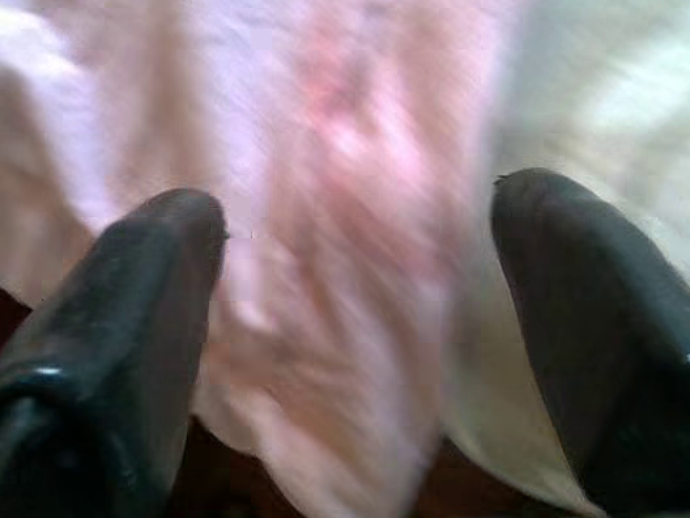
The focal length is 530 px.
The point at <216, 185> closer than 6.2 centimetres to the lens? no
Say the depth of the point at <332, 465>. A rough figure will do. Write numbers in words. fourteen centimetres
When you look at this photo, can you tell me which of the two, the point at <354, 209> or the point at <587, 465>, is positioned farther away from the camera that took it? the point at <354, 209>
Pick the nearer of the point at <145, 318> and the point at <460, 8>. the point at <145, 318>
